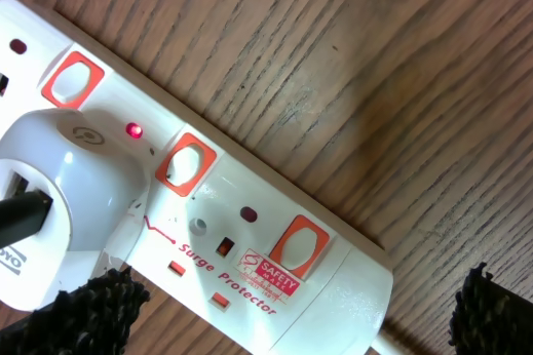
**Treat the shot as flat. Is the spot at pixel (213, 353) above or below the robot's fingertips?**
Below.

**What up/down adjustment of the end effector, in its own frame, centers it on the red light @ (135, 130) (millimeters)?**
32 mm up.

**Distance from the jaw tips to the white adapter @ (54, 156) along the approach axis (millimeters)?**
About 17 mm.

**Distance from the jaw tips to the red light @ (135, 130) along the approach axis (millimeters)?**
About 50 mm.

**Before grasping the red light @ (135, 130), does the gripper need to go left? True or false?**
True.

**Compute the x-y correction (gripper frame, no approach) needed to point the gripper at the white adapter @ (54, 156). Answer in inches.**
2.8 in left, 1.3 in up.

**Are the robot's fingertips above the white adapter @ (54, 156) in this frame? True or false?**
False.

